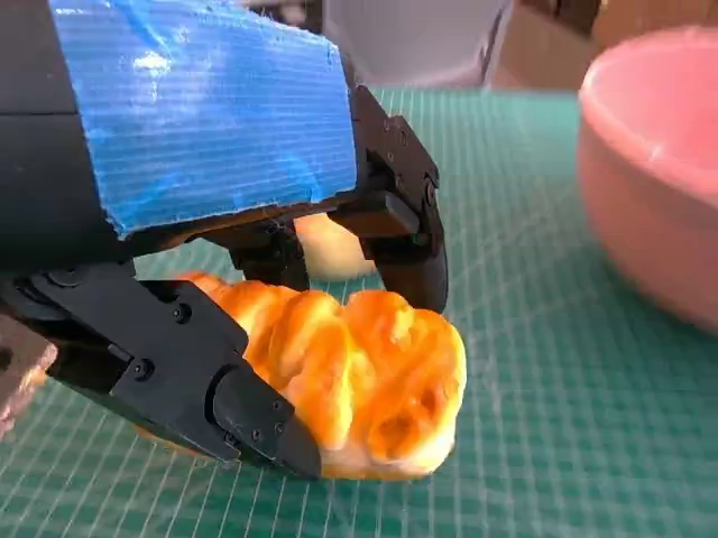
i need the depth for pixel (381,425)
Write numbers in words.
Thirteen centimetres
i need the depth for pixel (320,378)
Write numbers in words.
Twelve centimetres
i need the depth for pixel (579,198)
Write numbers in words.
Thirty centimetres
